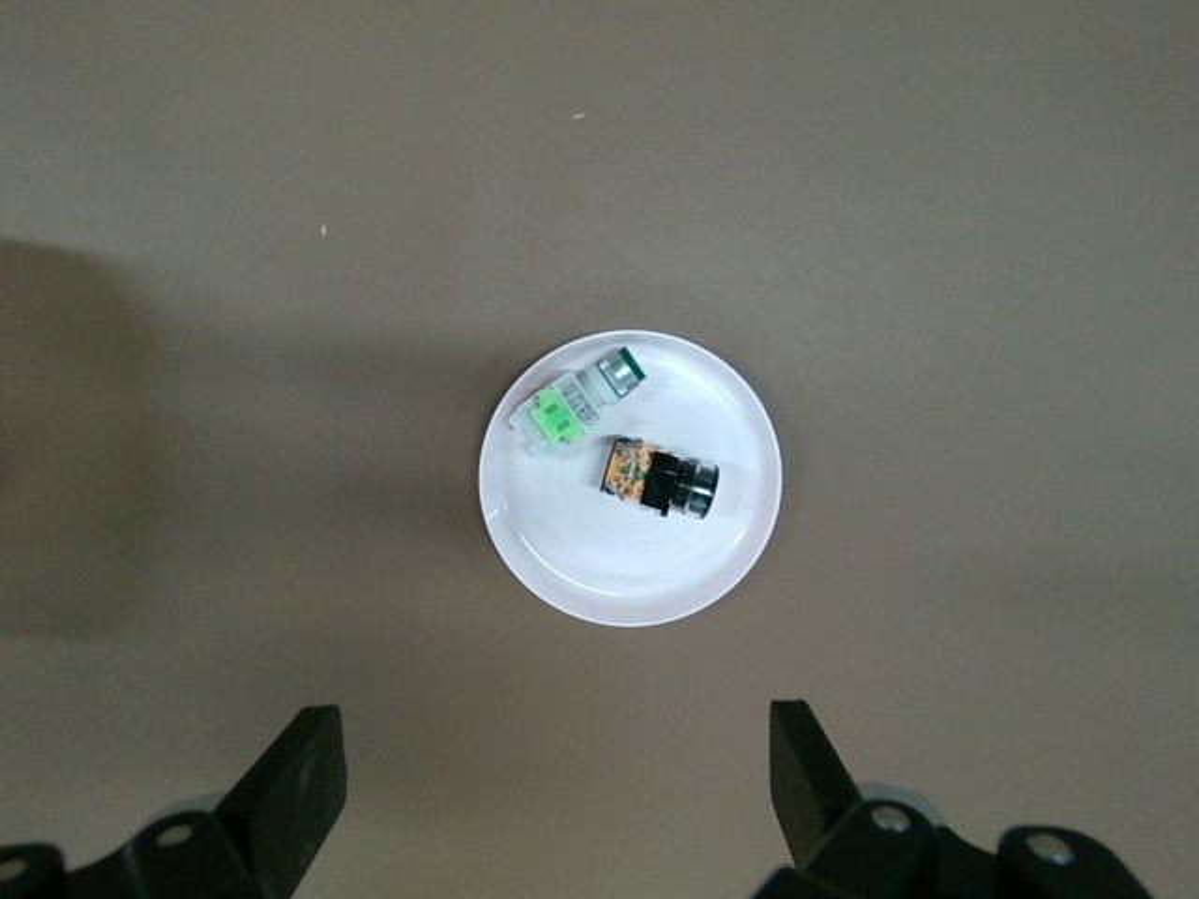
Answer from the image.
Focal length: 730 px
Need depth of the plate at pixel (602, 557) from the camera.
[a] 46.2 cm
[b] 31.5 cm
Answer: [a] 46.2 cm
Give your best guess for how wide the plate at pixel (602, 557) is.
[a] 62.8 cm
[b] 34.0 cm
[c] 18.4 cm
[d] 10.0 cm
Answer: [c] 18.4 cm
